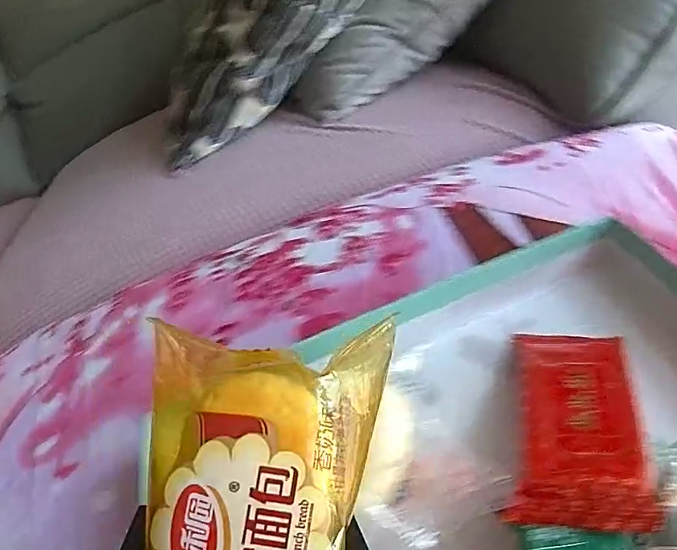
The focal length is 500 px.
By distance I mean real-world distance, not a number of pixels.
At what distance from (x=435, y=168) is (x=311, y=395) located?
351mm

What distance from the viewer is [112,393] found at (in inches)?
11.48

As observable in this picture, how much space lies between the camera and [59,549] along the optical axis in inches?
8.16

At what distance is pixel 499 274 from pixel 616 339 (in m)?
0.072

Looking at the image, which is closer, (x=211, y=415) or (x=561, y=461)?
(x=211, y=415)

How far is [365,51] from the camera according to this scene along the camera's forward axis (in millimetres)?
482

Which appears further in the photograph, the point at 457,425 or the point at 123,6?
the point at 123,6

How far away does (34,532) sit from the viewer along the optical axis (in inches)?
8.64

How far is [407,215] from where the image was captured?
0.355 m

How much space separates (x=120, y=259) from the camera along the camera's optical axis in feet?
1.429

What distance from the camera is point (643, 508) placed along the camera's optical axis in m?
0.136

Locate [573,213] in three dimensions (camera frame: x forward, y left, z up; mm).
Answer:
(319, -165, 50)

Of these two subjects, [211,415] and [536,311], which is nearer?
[211,415]

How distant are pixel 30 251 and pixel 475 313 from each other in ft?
1.700

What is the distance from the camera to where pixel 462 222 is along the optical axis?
33.5 centimetres

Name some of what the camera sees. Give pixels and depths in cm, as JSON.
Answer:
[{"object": "yellow bread packet", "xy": [254, 530], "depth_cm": 8.2}]

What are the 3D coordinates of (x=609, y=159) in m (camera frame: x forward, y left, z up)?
(0.361, -0.227, 0.107)

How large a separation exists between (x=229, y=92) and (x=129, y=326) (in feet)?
0.899
